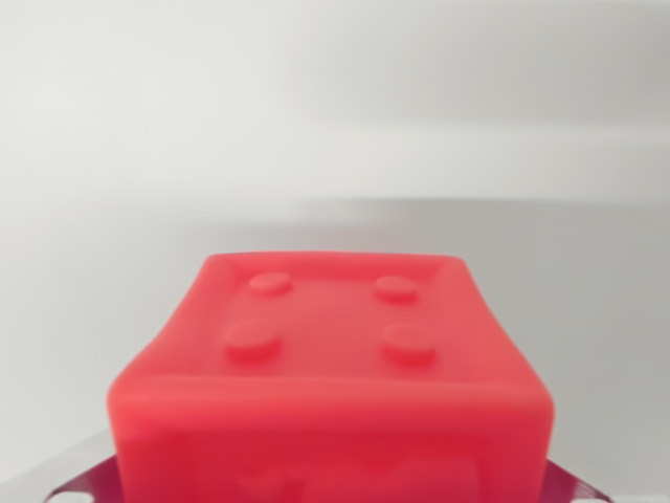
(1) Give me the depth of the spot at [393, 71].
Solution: 15.7 cm
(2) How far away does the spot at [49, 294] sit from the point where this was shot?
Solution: 17.8 cm
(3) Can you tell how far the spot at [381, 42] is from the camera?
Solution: 15.5 cm
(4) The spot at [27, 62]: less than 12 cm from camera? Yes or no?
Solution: No
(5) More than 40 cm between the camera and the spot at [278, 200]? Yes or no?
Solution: No
